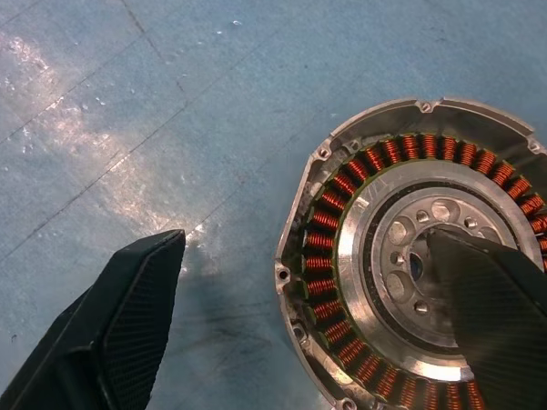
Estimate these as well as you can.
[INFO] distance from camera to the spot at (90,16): 133 mm.
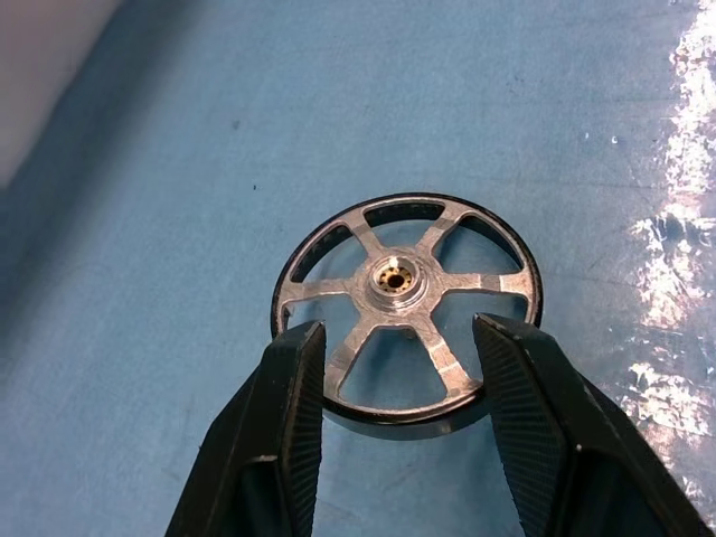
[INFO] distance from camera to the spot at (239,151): 250 mm.
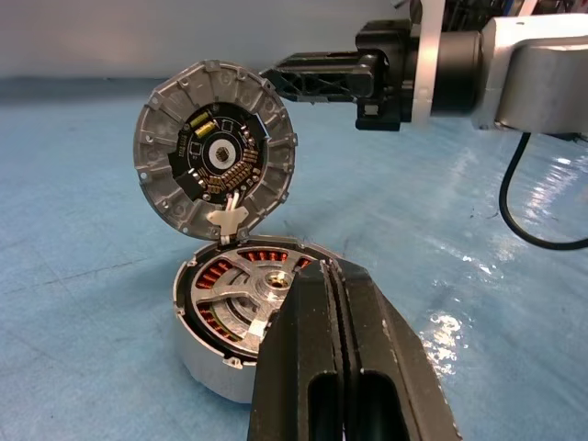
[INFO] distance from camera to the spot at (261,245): 205 mm.
